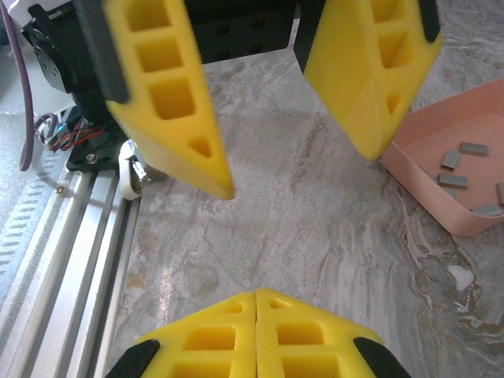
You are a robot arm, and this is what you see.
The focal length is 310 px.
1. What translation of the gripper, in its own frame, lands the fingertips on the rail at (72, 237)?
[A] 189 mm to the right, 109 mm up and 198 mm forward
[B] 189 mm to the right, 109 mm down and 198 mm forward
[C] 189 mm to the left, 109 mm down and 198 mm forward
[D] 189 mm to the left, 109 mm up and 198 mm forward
C
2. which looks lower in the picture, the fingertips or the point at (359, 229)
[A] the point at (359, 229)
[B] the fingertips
B
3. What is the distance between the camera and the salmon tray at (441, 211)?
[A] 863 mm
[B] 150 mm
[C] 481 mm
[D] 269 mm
D
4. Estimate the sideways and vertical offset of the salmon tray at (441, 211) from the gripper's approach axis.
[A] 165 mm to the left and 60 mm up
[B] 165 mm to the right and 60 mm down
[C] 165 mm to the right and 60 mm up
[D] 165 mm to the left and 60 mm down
B
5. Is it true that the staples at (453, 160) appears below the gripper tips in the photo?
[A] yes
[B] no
B
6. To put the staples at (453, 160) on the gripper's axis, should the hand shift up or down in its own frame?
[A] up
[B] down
B
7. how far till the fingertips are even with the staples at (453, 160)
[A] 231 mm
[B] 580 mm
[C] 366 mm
A
